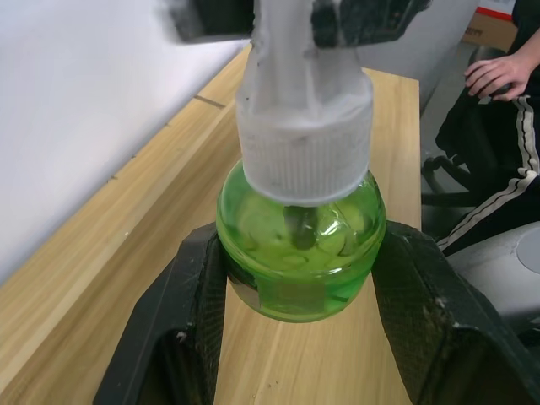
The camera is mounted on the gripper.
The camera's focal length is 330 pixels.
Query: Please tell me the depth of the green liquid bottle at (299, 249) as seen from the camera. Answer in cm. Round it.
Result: 7 cm
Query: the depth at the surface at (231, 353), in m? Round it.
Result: 0.21 m
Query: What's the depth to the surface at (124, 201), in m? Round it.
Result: 0.29 m
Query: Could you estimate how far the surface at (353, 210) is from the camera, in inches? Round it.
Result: 3 in
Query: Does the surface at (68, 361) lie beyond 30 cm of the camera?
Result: No
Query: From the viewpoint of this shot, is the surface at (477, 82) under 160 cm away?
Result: Yes
